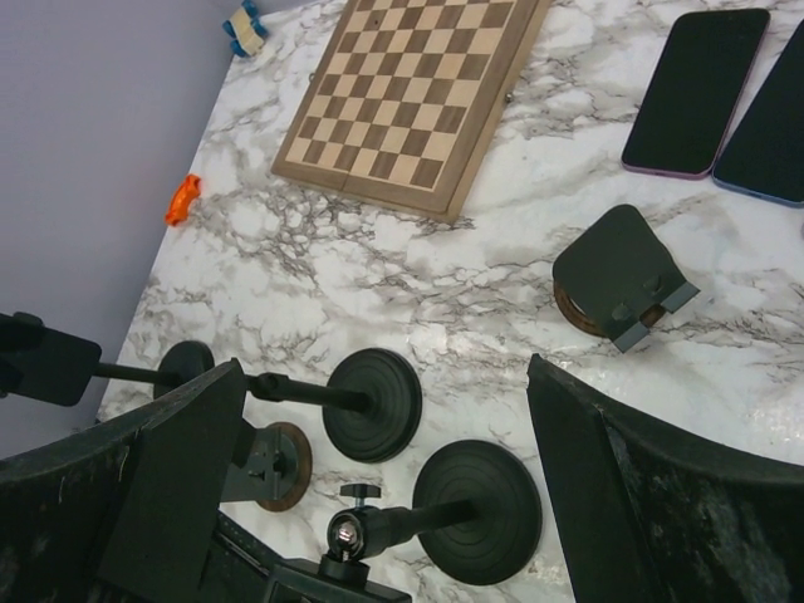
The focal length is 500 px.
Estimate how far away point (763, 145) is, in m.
0.363
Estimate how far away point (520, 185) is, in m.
0.473
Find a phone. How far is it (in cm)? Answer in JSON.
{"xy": [701, 72], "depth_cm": 40.1}
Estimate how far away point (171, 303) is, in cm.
73.3
